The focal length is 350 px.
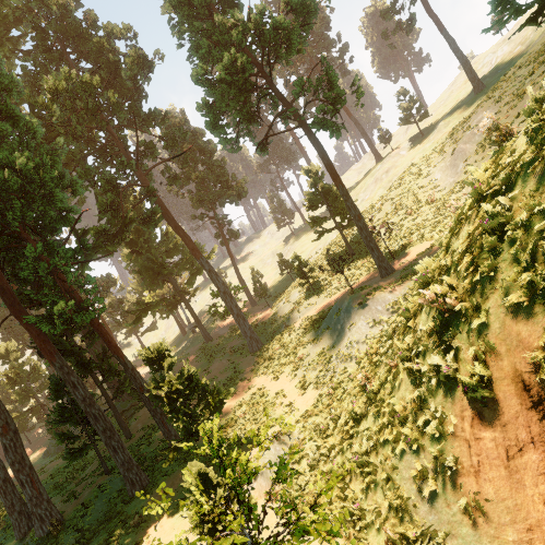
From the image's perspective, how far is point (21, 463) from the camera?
1427 centimetres

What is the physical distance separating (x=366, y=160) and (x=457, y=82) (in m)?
24.3

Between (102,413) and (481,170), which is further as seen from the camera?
(102,413)

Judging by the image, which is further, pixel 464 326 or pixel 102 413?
pixel 102 413

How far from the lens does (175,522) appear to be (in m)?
12.2

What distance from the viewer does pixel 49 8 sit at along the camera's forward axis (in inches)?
1060

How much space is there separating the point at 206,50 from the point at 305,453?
66.9ft

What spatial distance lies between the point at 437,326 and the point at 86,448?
18.0 meters

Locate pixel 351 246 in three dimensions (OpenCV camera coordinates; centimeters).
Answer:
(721, -231, 3390)

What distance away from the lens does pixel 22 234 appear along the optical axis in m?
16.2

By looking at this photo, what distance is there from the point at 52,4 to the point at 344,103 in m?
23.5

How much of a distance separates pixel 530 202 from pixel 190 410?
1206 cm

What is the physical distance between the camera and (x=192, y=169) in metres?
38.7

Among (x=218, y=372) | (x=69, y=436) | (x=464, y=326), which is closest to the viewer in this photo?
(x=464, y=326)

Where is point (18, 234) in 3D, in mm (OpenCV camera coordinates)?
(-12089, -1787, 15725)

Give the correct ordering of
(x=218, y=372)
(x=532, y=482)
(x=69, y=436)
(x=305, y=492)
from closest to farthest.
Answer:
(x=532, y=482) → (x=305, y=492) → (x=69, y=436) → (x=218, y=372)

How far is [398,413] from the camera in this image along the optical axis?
8699mm

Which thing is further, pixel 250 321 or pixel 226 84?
pixel 250 321

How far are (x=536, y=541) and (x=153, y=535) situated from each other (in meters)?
12.1

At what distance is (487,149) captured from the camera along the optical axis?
86.8ft

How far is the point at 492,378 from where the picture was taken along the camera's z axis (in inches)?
245

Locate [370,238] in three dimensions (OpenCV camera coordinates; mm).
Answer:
(5789, -1933, 21835)

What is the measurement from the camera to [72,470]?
2369 cm
